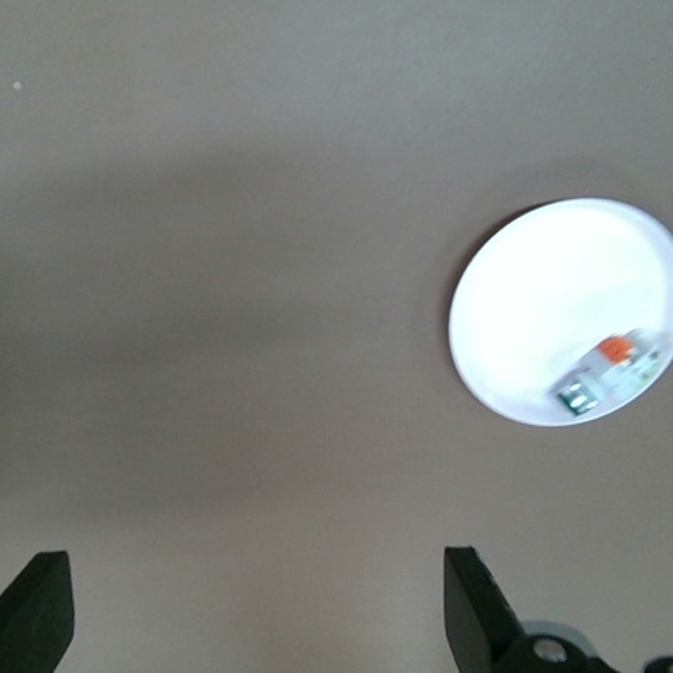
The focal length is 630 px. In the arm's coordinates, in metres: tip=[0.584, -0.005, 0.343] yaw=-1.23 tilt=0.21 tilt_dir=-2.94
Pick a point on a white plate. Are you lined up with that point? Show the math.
White plate: pixel (583, 270)
Going straight down, the gripper lands at: (292, 265)
Error right in the picture ≈ 0.227 m
Error up in the picture ≈ -0.006 m
Picture right, in the arm's axes = (cos(yaw), sin(yaw)) = (cos(-1.23), sin(-1.23)) = (0.334, -0.942)
Picture up, in the arm's axes = (-sin(yaw), cos(yaw)) = (0.942, 0.334)
Move = error right * picture right + error up * picture up = 0.227 * (0.334, -0.942) + (-0.006) * (0.942, 0.334) = (0.070, -0.216) m
Target = tip + move = (0.584, -0.005) + (0.070, -0.216) = (0.654, -0.221) m
Length of the move = sqrt(0.070^2 + (-0.216)^2) = 0.227 m
Lined up (within 0.02 m)? 0.227 >= 0.02, so no
